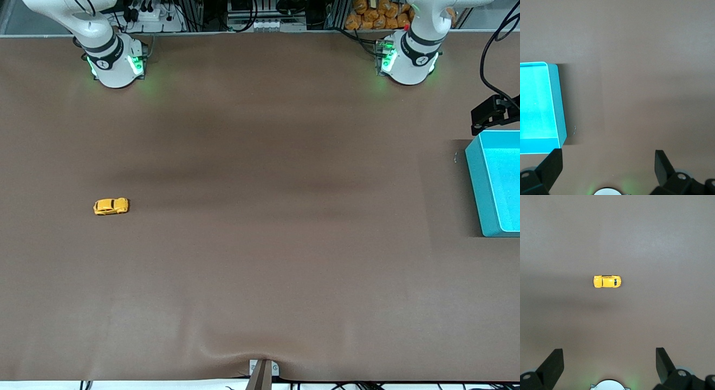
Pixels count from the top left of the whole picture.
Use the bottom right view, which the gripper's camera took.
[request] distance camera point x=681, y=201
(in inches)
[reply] 21.4 in
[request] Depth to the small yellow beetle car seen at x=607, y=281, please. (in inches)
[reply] 23.2 in
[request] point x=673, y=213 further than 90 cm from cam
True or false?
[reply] False
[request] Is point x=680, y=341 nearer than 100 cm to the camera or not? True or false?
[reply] True
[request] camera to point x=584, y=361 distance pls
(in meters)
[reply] 0.708 m
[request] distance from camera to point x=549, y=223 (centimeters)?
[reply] 58.7 cm
